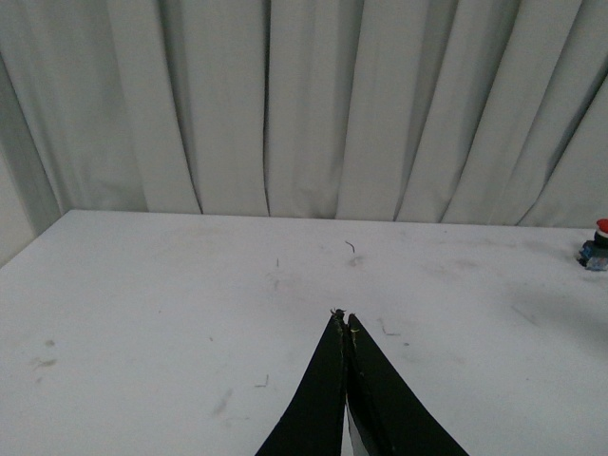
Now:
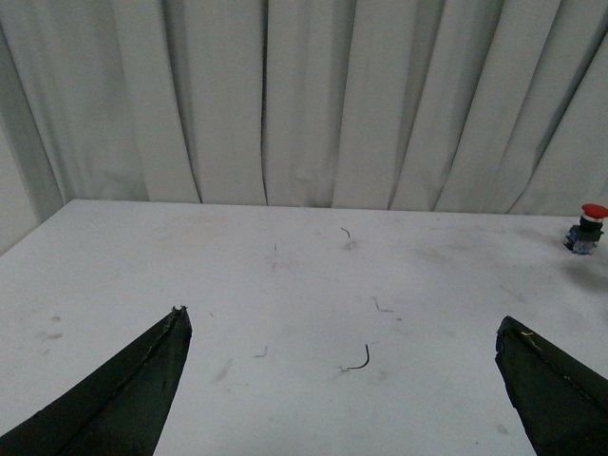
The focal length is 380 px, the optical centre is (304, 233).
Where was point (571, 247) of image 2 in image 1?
[584, 263]
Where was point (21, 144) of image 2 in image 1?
[15, 156]
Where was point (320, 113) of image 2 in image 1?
[324, 123]
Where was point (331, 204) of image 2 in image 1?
[335, 215]
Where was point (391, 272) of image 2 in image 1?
[398, 290]
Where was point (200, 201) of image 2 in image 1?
[201, 212]
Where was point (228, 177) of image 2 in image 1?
[229, 187]
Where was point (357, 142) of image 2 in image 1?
[363, 153]
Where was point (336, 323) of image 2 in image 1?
hidden
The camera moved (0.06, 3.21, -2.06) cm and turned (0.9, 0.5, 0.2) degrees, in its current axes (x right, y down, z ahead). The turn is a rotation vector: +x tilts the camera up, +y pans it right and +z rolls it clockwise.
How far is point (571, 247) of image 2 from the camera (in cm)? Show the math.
In image 1: (584, 263)
Lens distortion: small
Corrected for the turn = (584, 263) rotated by (-0.9, -0.5, -0.2) degrees = (579, 268)
Parallax in y = 268 − 247 = 21 px
Pixels from centre = 268 − 233 = 35 px
Depth = (focal length × move down − pixels from centre × move ahead) / parallax = (380 × 3.21 − 35 × (-2.06)) / 21 = (1219.8 − (-72.1)) / 21 = 1291.9 / 21 = 61.5 cm
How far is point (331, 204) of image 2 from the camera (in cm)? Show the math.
In image 1: (335, 215)
Lens distortion: small
Corrected for the turn = (335, 215) rotated by (-0.9, -0.5, -0.2) degrees = (332, 221)
Parallax in y = 221 − 204 = 17 px
Pixels from centre = 221 − 233 = -12 px
Depth = (focal length × move down − pixels from centre × move ahead) / parallax = (380 × 3.21 − (-12) × (-2.06)) / 17 = (1219.8 − 24.72) / 17 = 1195.08 / 17 = 70.3 cm
